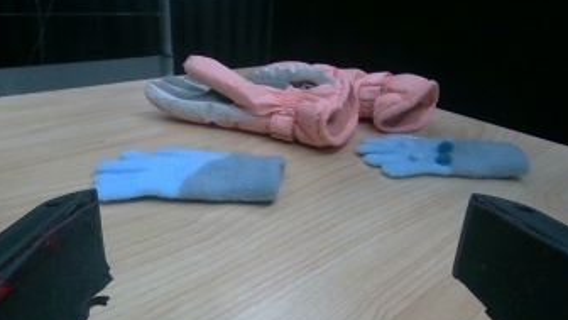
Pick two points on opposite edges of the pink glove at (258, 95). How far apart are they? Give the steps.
Actual size ≈ 20.9 cm
Endpoints: (163, 79), (358, 112)
Size in the image = √((358 − 163)² + (112 − 79)²) = 198 px
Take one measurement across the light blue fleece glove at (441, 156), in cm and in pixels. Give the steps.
Actual size ≈ 13.0 cm
Endpoints: (364, 156), (526, 156)
Size in the image = 526 − 364 = 162 px
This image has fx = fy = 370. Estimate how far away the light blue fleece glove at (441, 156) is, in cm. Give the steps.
Distance from the camera = focal length × actual size ÷ size in the image = 370 × 13.0 ÷ 162 = 29.7 cm
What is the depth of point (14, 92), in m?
1.431
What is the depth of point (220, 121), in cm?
35.8
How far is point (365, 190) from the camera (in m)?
0.275
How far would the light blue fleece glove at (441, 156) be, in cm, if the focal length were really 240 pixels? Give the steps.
Distance from the camera = focal length × actual size ÷ size in the image = 240 × 13.0 ÷ 162 = 19.3 cm
